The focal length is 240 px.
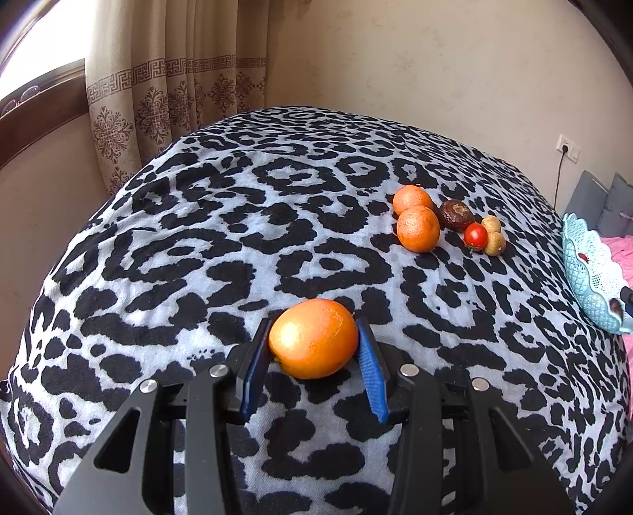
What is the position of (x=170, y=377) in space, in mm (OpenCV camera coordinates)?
(-77, 63, 105)

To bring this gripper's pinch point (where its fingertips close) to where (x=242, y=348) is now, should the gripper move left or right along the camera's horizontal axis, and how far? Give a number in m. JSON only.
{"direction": "left", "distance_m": 0.028}

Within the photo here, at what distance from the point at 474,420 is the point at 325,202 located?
0.696 ft

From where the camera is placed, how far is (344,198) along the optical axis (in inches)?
9.35

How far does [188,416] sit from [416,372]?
73 millimetres

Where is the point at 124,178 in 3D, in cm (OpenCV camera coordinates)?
(-45.3, -19.9, 42.8)

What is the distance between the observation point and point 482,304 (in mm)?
162

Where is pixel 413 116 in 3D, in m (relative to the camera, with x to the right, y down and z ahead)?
(0.430, -0.625, 0.851)

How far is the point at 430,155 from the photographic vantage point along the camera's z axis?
1.216ft

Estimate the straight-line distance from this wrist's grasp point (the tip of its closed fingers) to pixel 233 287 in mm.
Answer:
59

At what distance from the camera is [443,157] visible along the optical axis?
1.223ft

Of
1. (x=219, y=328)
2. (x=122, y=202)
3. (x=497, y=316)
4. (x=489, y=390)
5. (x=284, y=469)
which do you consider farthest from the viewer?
(x=122, y=202)

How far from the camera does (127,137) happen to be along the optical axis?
1.216 ft

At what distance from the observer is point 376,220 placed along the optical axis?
22.0cm

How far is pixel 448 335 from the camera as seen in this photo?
141 mm

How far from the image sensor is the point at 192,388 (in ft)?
0.203

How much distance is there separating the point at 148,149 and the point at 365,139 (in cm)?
50.3

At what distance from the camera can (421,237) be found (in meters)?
0.180

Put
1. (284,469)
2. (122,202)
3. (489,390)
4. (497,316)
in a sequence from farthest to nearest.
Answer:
1. (122,202)
2. (497,316)
3. (284,469)
4. (489,390)

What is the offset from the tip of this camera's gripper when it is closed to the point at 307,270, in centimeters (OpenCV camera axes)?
(-0.4, -2.9, 4.0)

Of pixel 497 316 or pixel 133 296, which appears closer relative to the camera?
pixel 133 296

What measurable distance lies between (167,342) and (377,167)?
0.296 metres

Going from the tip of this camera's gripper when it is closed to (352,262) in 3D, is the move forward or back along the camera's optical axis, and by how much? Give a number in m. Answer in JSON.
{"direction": "forward", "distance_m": 0.050}

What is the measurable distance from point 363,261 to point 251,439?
14.2cm

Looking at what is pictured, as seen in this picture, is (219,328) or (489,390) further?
(219,328)

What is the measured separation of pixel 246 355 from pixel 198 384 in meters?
0.024
